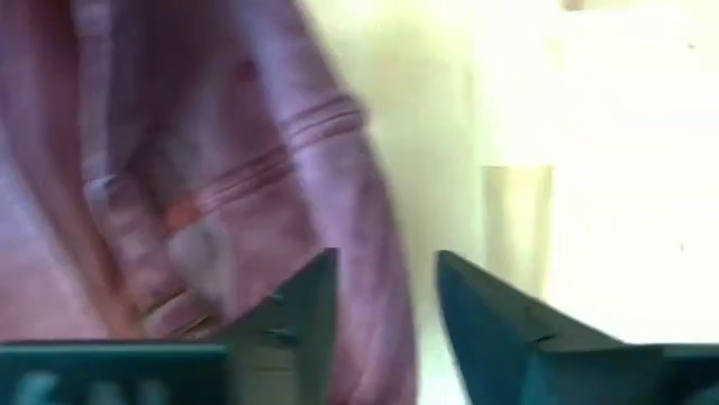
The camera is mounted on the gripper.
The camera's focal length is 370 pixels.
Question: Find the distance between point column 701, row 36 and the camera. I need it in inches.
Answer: 6.3 inches

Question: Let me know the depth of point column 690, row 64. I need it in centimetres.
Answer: 15.9 centimetres

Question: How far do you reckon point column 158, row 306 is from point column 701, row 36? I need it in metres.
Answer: 0.261 metres

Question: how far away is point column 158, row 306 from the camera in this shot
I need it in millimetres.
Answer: 147 millimetres

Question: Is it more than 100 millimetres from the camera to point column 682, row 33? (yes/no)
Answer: yes

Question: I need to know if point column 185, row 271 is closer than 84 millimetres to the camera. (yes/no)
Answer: no

